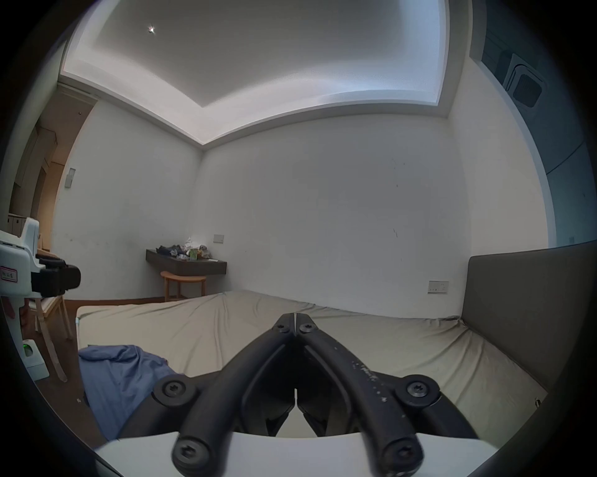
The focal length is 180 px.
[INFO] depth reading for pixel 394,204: 1.26 m
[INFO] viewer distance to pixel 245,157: 1.93 m
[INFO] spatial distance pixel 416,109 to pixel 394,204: 1.07 m
